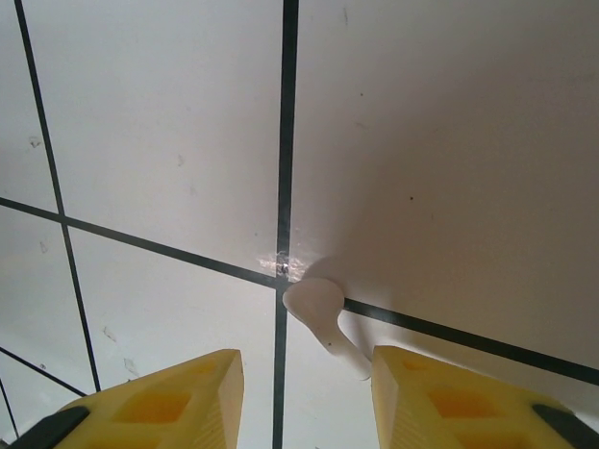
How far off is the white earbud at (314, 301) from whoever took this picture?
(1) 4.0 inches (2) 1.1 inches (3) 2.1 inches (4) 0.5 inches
(1)
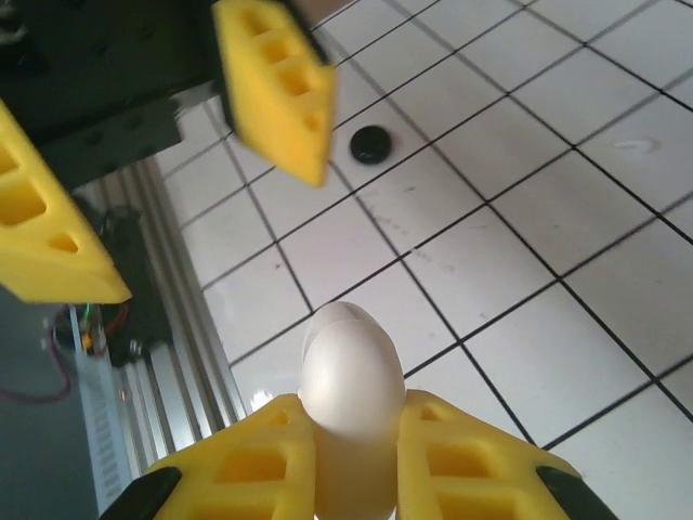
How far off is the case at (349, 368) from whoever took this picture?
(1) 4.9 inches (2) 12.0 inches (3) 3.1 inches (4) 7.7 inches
(3)
